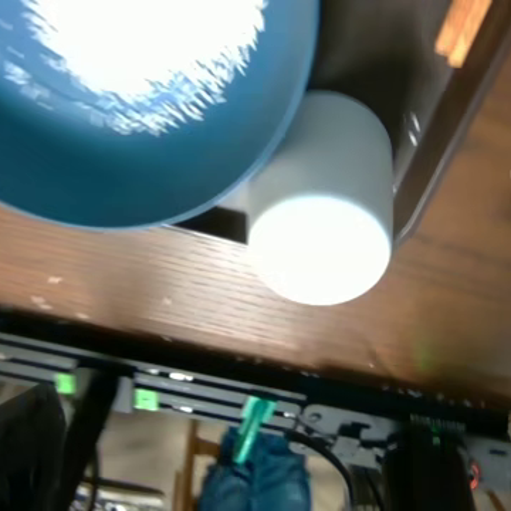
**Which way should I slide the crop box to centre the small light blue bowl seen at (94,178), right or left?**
Left

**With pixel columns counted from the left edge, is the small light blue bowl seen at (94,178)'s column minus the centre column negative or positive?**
Negative

